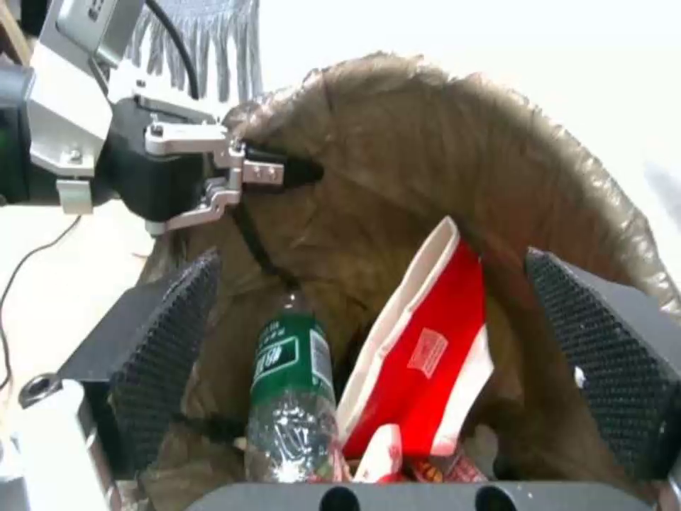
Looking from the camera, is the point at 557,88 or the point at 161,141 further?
the point at 557,88

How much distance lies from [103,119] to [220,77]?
0.448m

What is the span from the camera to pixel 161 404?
0.082m

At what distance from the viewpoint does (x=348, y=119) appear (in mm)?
213

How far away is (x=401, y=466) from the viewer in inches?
10.33

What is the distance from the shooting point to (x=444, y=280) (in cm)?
24.1

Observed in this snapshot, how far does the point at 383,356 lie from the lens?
0.829ft

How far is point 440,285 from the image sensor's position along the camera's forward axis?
0.793ft

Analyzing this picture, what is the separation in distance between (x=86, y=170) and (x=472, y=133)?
0.194m

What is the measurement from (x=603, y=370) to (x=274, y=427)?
0.692 feet

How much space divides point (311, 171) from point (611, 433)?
197 millimetres

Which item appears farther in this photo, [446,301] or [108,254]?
[108,254]

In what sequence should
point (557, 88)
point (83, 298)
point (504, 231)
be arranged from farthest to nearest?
1. point (83, 298)
2. point (557, 88)
3. point (504, 231)

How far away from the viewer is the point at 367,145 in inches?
8.90

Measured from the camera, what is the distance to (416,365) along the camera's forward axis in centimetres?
25.5

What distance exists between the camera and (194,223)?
0.671 ft

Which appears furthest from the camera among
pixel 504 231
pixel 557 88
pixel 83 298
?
pixel 83 298

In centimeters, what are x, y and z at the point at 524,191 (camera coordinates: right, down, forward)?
(9.6, -2.5, 17.9)

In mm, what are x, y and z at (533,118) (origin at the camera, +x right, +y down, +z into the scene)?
(85, -46, 152)

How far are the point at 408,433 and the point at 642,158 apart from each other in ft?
0.705

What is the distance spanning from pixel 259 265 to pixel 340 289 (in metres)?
0.077

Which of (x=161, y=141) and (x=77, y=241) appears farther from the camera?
(x=77, y=241)

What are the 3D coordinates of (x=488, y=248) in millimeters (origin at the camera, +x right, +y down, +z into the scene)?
(100, -4, 234)
